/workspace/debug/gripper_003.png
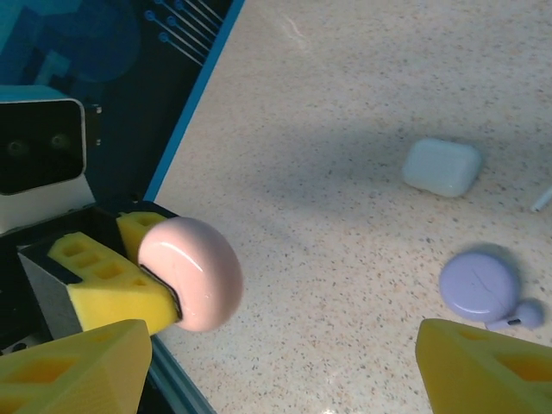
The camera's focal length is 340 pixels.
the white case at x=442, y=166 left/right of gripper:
right
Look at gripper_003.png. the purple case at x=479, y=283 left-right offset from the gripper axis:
right: 0.136m
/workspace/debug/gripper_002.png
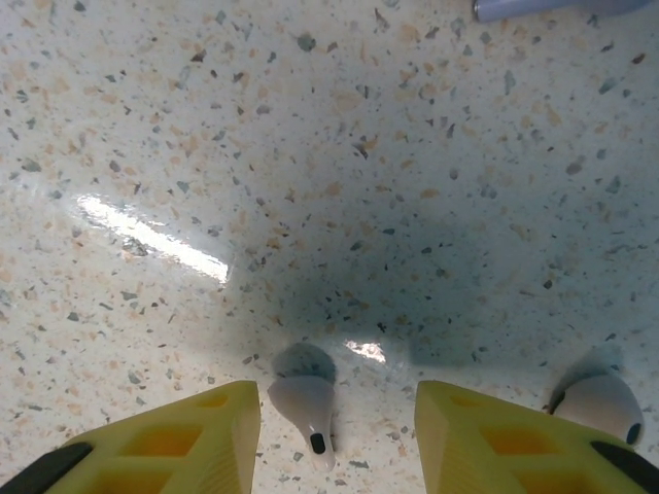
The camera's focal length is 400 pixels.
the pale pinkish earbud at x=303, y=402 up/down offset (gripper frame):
down: 0.005m
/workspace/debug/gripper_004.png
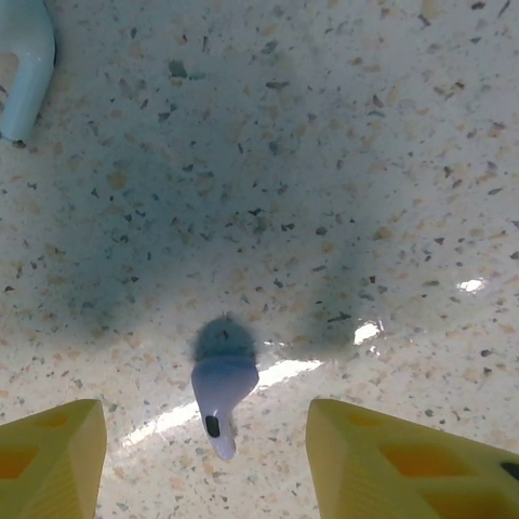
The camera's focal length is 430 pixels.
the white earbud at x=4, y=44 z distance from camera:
0.081m
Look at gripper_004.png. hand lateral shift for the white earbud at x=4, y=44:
left: 0.039m
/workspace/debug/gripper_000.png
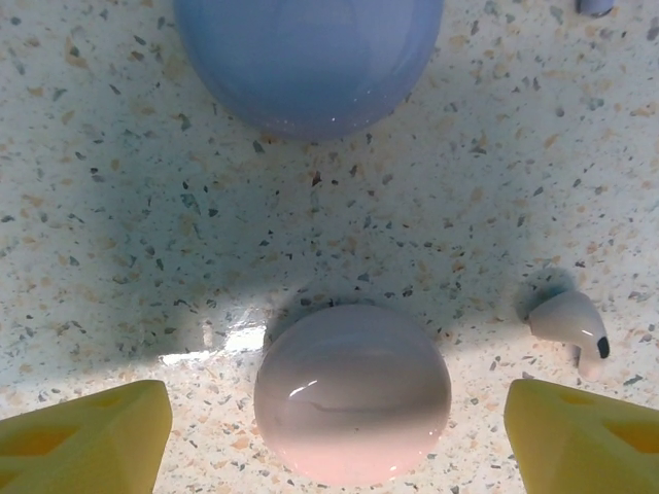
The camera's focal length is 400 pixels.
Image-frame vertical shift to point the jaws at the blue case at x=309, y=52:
up
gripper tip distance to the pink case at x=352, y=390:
0.005m
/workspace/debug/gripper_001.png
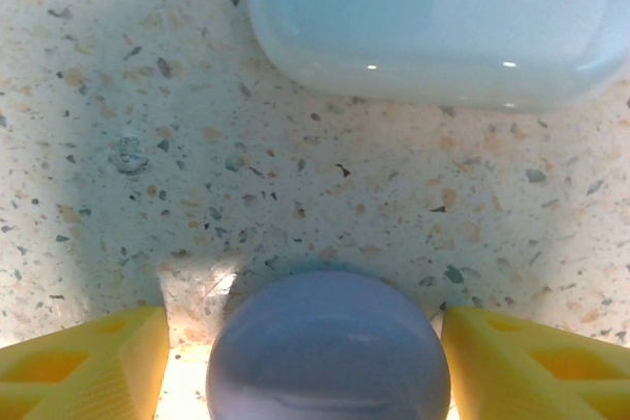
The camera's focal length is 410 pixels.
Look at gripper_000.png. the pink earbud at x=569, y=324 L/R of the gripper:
right
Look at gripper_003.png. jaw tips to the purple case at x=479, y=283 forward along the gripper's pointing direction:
0.115m
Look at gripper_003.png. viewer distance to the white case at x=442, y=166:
0.272m
